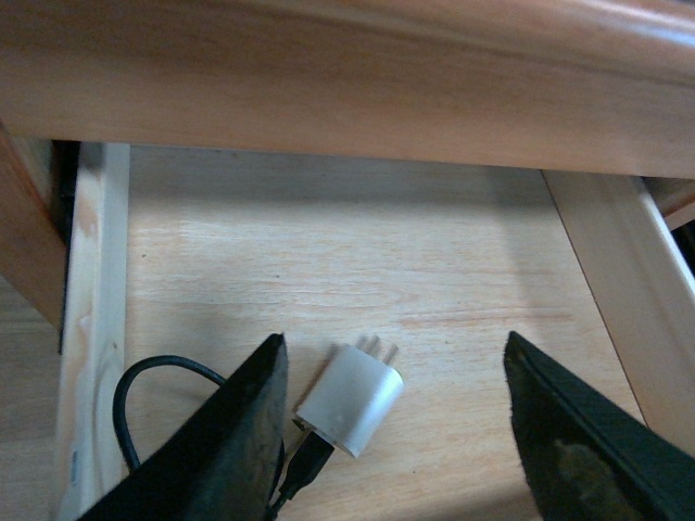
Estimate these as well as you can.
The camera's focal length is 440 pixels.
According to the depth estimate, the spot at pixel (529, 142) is 186 millimetres from the camera.
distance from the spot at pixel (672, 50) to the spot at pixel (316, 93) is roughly 114 millimetres
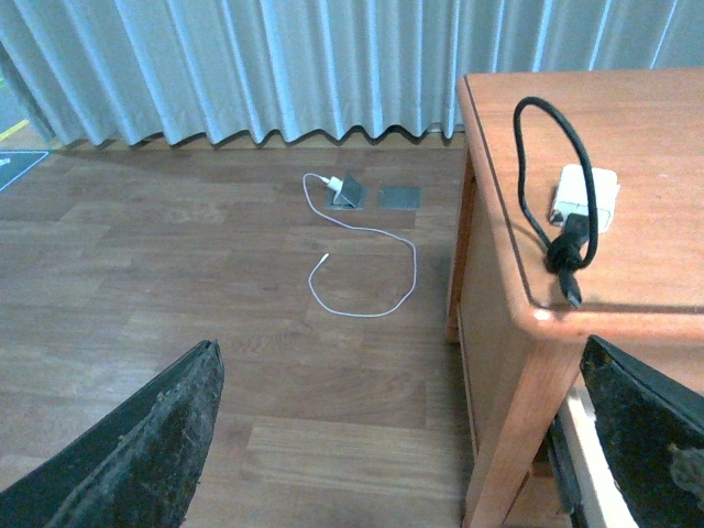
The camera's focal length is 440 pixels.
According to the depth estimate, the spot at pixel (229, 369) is 871 millimetres from the camera.
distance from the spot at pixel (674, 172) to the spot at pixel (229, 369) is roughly 775 millimetres
